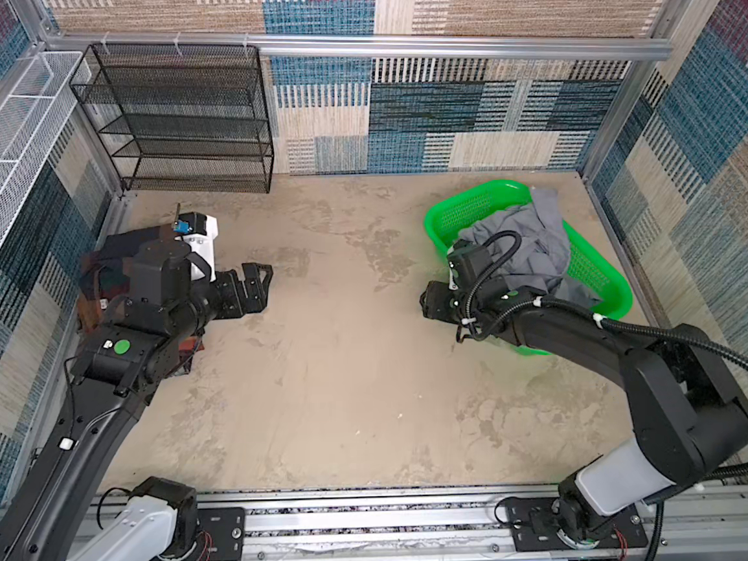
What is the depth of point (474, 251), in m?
0.736
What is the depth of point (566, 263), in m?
0.981
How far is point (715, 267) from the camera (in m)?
0.869
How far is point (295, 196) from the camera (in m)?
1.203
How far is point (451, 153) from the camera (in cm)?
123.7
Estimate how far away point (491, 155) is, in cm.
124.5
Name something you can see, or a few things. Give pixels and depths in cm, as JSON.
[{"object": "black wire shelf rack", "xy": [212, 132], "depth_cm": 116.8}]
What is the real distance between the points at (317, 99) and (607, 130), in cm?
68.2
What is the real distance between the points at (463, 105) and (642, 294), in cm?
56.8
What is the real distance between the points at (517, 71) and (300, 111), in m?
0.486
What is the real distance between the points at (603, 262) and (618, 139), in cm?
36.9
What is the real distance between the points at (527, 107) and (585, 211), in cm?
28.5
